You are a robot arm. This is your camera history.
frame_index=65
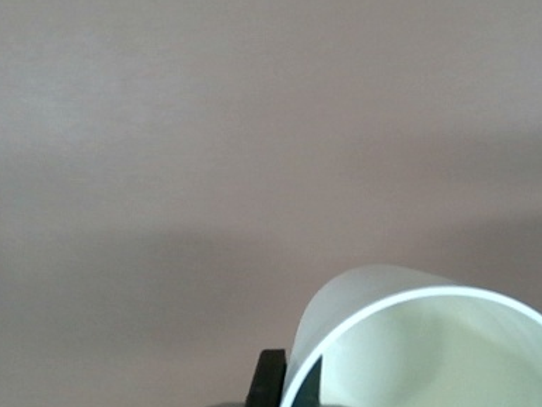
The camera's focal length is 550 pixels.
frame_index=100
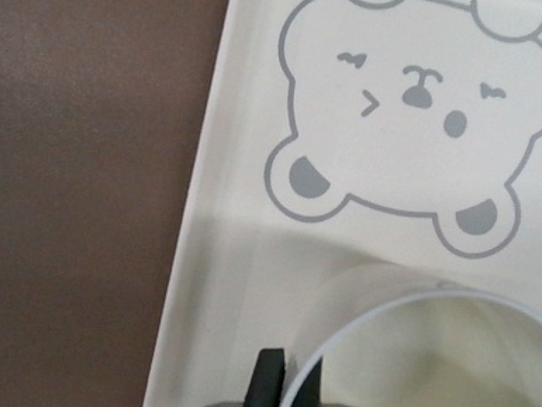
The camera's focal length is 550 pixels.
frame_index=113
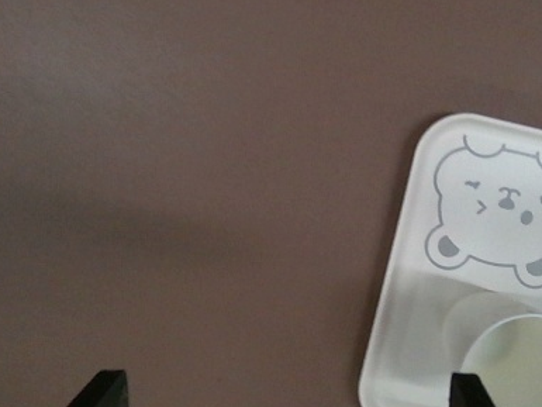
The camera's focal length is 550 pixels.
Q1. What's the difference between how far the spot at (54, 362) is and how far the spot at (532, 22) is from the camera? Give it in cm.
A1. 5.5cm

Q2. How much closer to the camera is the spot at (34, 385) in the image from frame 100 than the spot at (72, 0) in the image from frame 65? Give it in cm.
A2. 10.9cm

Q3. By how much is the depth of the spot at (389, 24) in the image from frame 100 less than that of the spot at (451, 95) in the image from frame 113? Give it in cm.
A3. 16.0cm

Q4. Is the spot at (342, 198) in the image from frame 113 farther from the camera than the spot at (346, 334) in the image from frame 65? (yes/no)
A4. yes

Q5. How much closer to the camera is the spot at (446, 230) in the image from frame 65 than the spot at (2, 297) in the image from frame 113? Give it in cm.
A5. 7.3cm

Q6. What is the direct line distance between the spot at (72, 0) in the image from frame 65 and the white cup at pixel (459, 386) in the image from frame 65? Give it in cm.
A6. 28.7cm

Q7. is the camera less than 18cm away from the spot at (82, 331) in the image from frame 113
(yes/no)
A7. no

